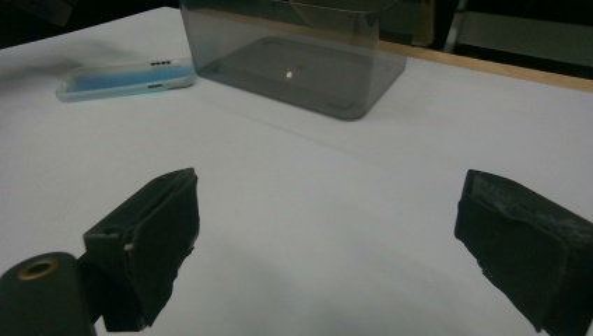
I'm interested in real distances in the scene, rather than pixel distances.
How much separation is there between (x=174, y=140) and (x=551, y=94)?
1.312 ft

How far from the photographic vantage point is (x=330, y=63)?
0.867 feet

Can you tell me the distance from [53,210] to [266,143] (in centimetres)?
16.3

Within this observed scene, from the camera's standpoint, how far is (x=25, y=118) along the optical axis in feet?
1.002

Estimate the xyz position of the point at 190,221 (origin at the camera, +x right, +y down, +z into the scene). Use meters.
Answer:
(-0.029, 0.015, 0.083)

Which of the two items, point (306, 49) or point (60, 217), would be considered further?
point (306, 49)

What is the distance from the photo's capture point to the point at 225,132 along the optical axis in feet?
0.923

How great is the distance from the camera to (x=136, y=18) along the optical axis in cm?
57.0

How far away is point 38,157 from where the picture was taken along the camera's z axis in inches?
10.15

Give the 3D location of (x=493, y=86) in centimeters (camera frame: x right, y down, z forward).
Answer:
(22.6, -9.3, 34.7)

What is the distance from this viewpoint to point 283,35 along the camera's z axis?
0.897ft

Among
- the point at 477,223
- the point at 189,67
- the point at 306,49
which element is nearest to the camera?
the point at 477,223

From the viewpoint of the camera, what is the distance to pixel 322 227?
0.653 ft

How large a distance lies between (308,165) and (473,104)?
0.200 metres

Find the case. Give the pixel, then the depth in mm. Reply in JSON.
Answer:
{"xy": [126, 77], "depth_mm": 371}

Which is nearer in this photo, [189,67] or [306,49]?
[306,49]

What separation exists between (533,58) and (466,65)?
4.498ft

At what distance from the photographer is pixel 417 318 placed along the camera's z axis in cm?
15.5
